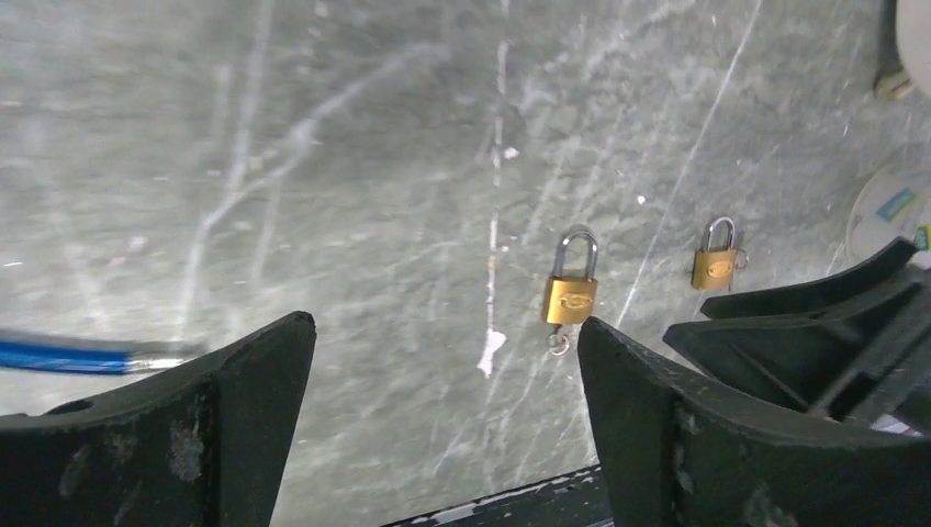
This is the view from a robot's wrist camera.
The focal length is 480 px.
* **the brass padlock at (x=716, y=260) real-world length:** 2.3 inches
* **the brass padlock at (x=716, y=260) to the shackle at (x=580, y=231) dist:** 5.1 inches
